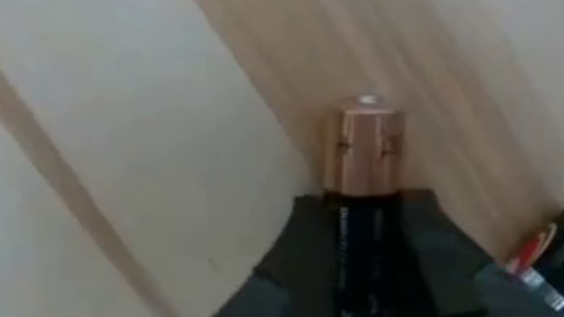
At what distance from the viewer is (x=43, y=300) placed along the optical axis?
0.106m

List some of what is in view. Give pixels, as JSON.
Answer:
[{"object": "dark battery", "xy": [359, 255]}]

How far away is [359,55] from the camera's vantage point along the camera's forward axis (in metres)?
0.093

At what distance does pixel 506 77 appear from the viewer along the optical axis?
0.306 ft

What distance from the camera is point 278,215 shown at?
100mm

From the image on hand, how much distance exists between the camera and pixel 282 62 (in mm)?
94

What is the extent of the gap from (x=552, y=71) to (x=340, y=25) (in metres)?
0.036

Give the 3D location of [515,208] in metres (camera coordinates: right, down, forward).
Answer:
(0.040, 0.008, 0.099)

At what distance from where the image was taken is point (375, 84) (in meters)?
0.094

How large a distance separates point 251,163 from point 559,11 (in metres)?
0.056

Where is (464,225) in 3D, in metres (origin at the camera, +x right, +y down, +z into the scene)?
(0.032, 0.012, 0.100)

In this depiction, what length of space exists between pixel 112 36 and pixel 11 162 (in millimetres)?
29

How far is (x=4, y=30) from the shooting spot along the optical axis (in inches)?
3.68

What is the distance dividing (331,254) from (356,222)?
0.037ft

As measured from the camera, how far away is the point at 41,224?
0.334 feet
